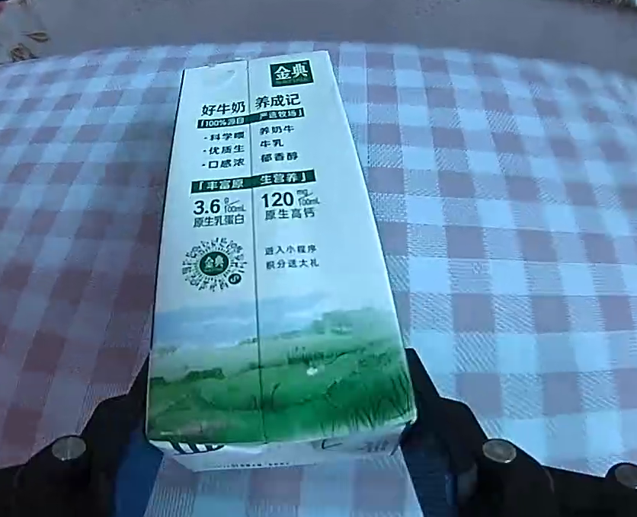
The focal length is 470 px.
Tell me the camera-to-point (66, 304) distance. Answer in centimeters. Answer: roughly 15.4 cm
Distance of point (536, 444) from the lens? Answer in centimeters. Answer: roughly 12.3 cm
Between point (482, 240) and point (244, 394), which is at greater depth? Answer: point (482, 240)
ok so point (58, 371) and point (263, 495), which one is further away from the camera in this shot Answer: point (58, 371)
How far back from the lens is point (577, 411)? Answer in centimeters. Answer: roughly 12.7 cm
